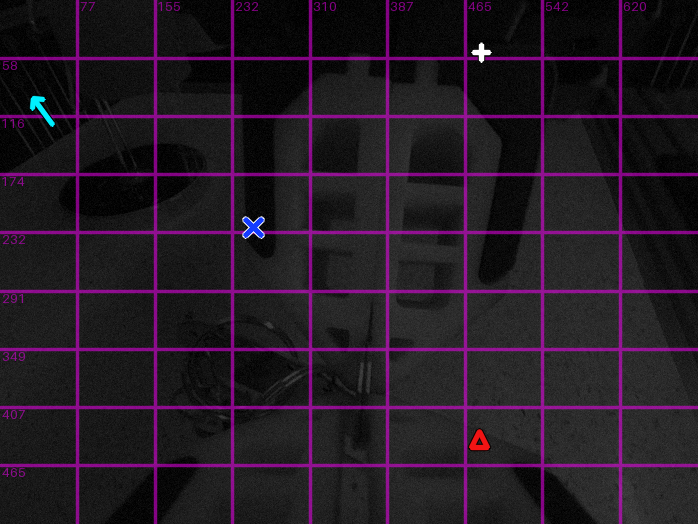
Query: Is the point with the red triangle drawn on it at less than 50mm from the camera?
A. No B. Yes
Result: A
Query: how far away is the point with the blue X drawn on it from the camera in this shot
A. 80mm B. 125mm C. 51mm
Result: A
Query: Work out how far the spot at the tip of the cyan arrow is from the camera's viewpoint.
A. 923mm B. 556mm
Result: B
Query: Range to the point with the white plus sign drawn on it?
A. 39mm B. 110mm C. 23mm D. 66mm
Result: D
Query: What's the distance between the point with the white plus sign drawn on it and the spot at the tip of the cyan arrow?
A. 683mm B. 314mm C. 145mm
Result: A
